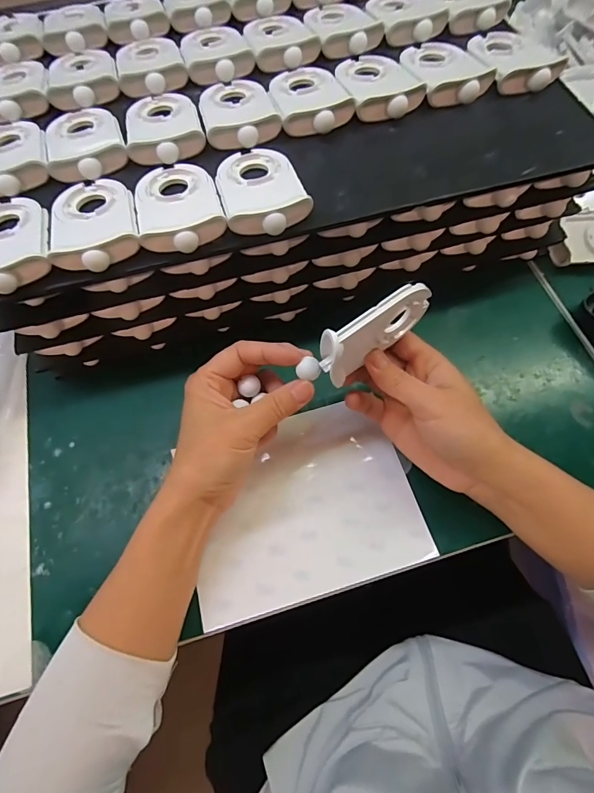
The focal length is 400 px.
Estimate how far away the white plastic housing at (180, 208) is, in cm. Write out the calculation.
Edge pixels: (135, 208), (222, 208)
Actual size ≈ 6.1 cm
Size in the image = 222 - 135 = 87 px
Distance from the camera = focal length × actual size / size in the image = 400 × 6.1 / 87 = 28.0 cm
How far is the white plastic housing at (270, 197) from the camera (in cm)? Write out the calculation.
Edge pixels: (220, 199), (312, 200)
Actual size ≈ 6.6 cm
Size in the image = √((312 - 220)² + (200 - 199)²) = 92 px
Distance from the camera = focal length × actual size / size in the image = 400 × 6.6 / 92 = 28.7 cm
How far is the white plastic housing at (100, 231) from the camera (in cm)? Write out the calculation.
Edge pixels: (100, 179), (100, 272)
Actual size ≈ 6.5 cm
Size in the image = 272 - 179 = 93 px
Distance from the camera = focal length × actual size / size in the image = 400 × 6.5 / 93 = 28.0 cm
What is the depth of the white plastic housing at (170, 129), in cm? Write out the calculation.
Edge pixels: (126, 135), (205, 135)
Actual size ≈ 6.2 cm
Size in the image = 205 - 126 = 79 px
Distance from the camera = focal length × actual size / size in the image = 400 × 6.2 / 79 = 31.4 cm
